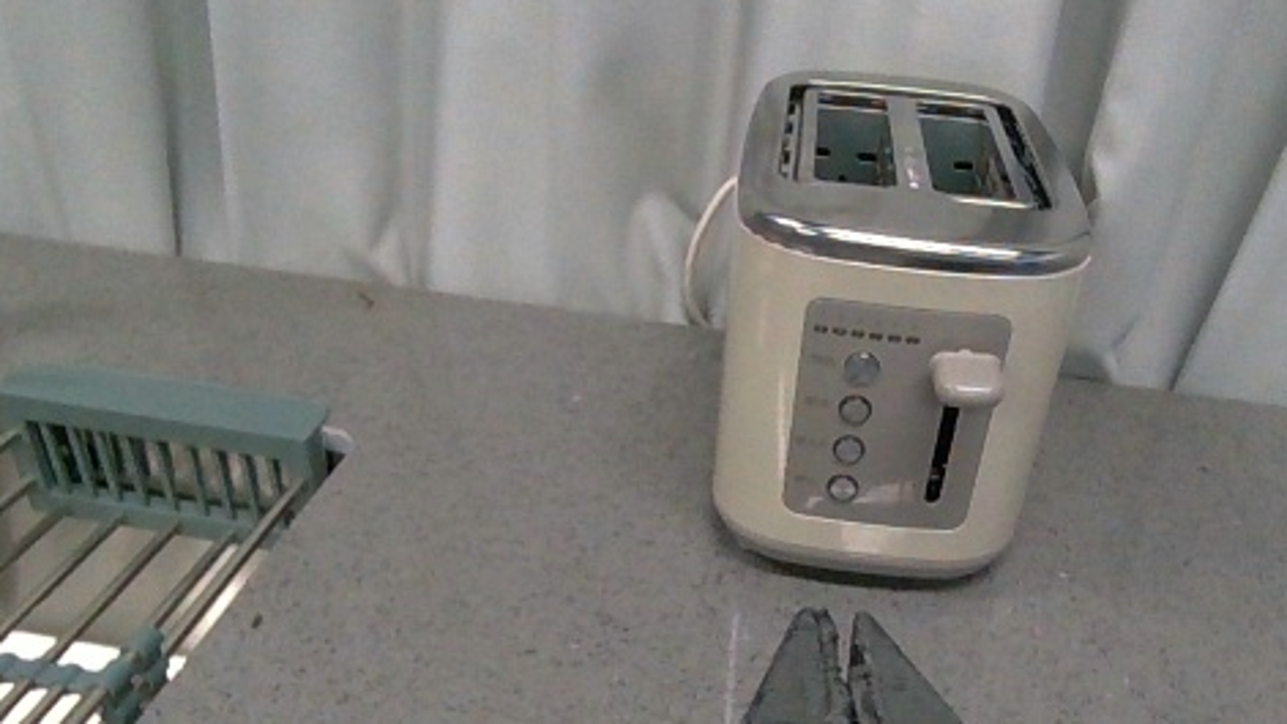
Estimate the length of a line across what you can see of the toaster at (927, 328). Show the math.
Actual span ≈ 14.2 cm
Opposite edges: (727, 312), (1064, 340)
Apparent span = sqrt((1064 - 727)^2 + (340 - 312)^2) = 338 px
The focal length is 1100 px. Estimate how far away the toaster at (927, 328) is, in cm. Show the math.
Distance from the camera = focal length * actual span / apparent span = 1100 * 14.2 / 338 = 46.2 cm
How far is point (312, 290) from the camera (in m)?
0.76
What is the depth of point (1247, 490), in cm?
62.7
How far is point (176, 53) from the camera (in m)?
0.73
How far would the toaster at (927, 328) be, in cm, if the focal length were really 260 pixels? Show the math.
Distance from the camera = focal length * actual span / apparent span = 260 * 14.2 / 338 = 10.9 cm
